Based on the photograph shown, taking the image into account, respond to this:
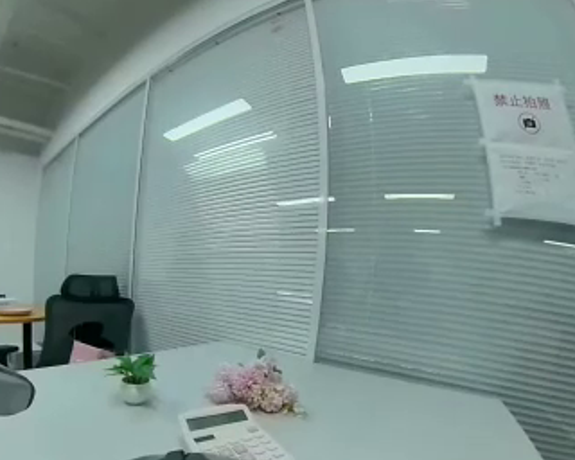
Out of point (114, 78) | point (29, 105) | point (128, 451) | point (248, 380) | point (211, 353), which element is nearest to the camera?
point (128, 451)

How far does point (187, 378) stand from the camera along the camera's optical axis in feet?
1.821

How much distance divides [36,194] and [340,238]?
145.17 inches

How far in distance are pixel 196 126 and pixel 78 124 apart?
5.854ft

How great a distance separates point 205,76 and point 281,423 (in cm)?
171.4

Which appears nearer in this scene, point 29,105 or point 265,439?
point 265,439

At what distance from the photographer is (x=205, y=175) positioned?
136.1cm

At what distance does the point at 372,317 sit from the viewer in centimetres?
92.3

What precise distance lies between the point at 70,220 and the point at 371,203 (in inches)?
94.86

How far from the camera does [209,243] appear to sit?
1.258 m

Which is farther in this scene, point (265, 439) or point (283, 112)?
point (283, 112)

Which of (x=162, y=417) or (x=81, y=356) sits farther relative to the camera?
(x=81, y=356)

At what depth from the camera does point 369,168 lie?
105.1 centimetres

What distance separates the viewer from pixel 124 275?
1.496 meters

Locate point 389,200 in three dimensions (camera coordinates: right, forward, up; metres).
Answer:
(0.343, 0.997, 0.107)

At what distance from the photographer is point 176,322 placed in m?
1.232

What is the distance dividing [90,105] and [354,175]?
8.261 feet

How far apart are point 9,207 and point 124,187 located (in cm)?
228.9

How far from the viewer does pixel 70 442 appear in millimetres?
201

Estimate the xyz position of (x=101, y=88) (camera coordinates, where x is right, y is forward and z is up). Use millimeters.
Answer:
(-1539, 2137, 1436)

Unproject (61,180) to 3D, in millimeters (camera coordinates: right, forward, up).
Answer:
(-2225, 2263, 690)

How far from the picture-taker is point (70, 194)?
2.085 m

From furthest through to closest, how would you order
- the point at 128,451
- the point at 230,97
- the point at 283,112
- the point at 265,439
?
1. the point at 230,97
2. the point at 283,112
3. the point at 265,439
4. the point at 128,451
